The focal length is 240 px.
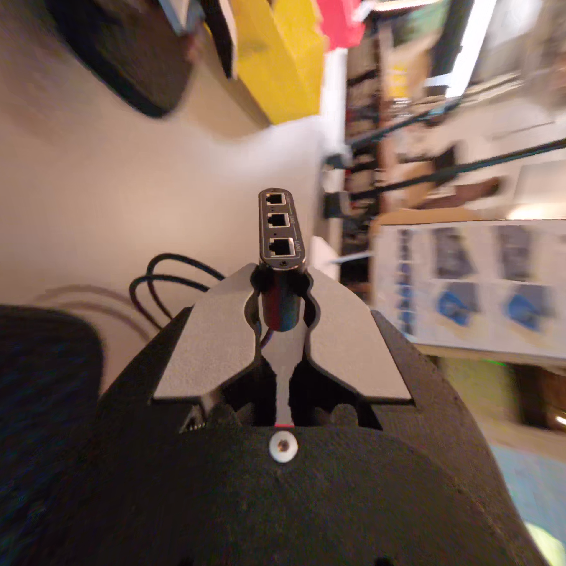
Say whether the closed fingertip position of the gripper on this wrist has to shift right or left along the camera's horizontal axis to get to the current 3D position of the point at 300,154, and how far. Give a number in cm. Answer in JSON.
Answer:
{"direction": "right", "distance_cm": 4.6}

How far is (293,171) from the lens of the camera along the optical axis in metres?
0.57

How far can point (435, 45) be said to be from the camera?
639mm

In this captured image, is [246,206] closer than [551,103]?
Yes

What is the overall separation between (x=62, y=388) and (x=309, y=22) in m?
0.72

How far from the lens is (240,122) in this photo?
16.33 inches

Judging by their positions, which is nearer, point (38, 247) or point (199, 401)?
point (199, 401)

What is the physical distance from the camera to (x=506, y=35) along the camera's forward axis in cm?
391.1

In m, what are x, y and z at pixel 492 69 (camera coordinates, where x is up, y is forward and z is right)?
(3.838, 4.273, 3.774)

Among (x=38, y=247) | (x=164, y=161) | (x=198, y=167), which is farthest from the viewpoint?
(x=198, y=167)

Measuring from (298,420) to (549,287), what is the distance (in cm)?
55.9

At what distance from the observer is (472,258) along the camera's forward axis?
1.701ft

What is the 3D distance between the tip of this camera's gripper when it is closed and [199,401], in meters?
0.09

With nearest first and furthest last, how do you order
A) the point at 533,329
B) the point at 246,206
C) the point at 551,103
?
1. the point at 246,206
2. the point at 533,329
3. the point at 551,103

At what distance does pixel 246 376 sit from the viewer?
6.9 cm

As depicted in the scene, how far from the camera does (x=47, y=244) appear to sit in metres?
0.20

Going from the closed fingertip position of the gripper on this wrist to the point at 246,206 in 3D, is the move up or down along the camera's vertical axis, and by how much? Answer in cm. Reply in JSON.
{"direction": "up", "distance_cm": 12.7}

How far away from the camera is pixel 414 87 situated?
2.26 m

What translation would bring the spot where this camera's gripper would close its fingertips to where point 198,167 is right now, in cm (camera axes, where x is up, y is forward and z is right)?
(15.5, 19.1, -12.0)

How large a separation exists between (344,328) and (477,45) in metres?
0.92

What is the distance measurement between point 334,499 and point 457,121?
637.4cm

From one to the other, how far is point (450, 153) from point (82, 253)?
224.1cm

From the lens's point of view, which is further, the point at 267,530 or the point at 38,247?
the point at 38,247

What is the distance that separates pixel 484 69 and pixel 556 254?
6252 mm

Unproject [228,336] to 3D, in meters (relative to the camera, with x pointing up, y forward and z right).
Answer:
(-0.018, 0.081, -0.019)

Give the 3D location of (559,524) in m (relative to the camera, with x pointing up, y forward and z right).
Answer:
(-2.921, 2.875, 3.342)

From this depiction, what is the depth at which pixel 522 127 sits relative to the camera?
4.08 m
